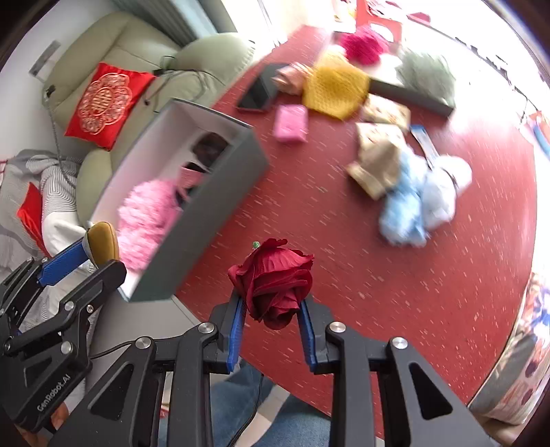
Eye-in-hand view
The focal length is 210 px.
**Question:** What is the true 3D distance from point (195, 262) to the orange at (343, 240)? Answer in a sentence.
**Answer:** The camera can't see the orange from here.

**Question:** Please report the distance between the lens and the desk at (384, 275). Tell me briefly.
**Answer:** Looks like 0.25 metres.

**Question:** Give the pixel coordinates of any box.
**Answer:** (206, 193)

